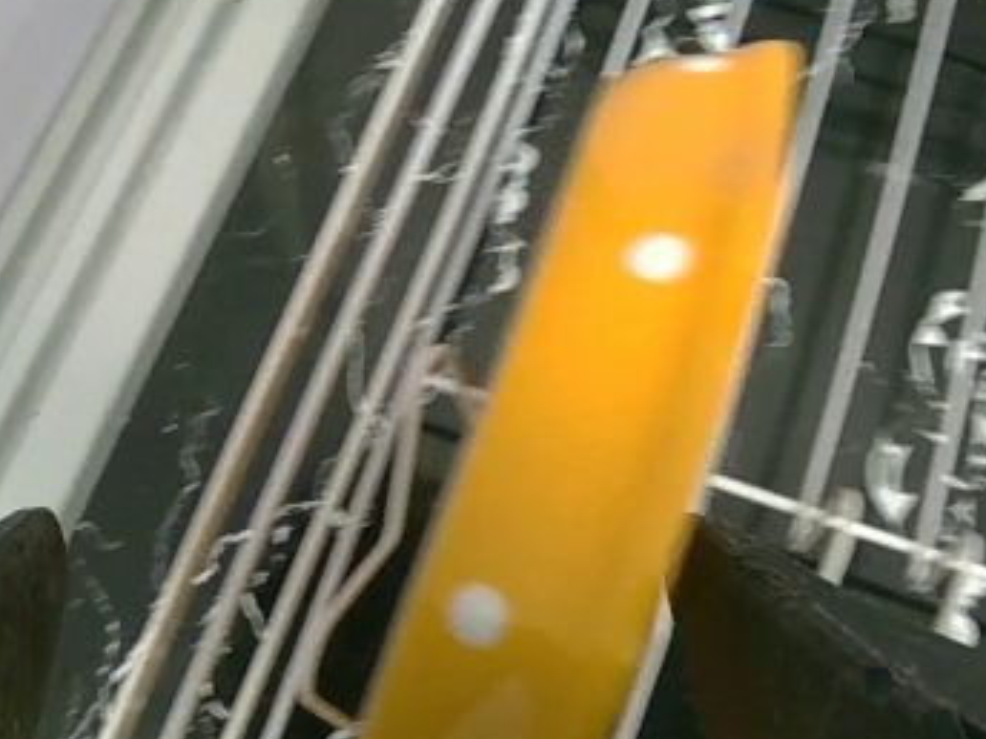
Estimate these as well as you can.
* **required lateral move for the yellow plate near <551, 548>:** Right.
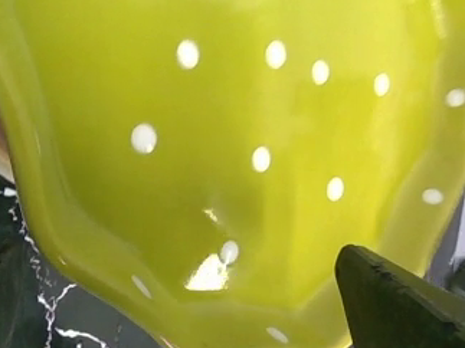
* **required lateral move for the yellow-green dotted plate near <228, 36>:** Right.
